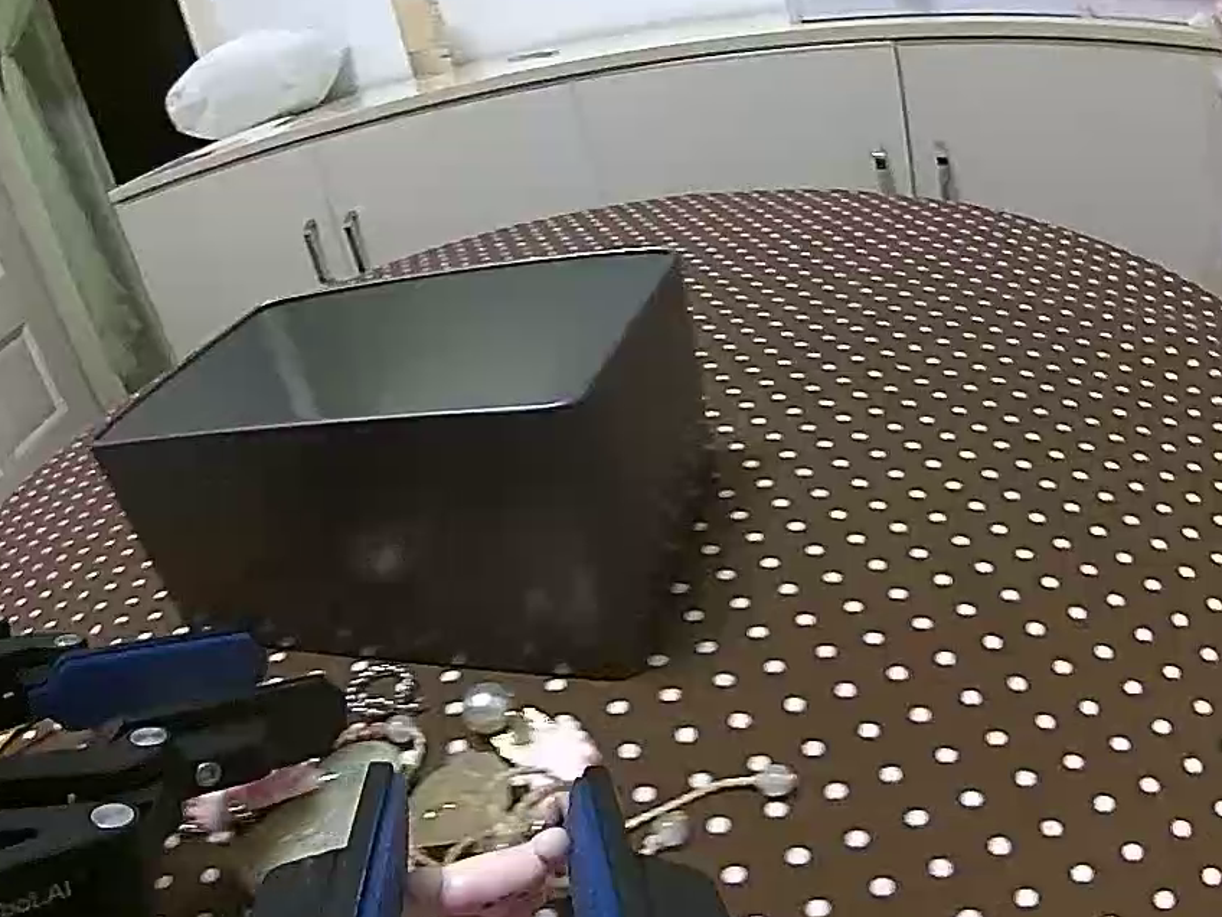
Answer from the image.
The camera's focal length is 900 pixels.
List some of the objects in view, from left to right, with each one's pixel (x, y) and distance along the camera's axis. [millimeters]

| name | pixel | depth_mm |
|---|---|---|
| white door | [209, 250] | 1232 |
| white plastic bag | [254, 78] | 1297 |
| white door | [405, 185] | 1067 |
| black plastic box | [497, 466] | 172 |
| white door | [832, 117] | 824 |

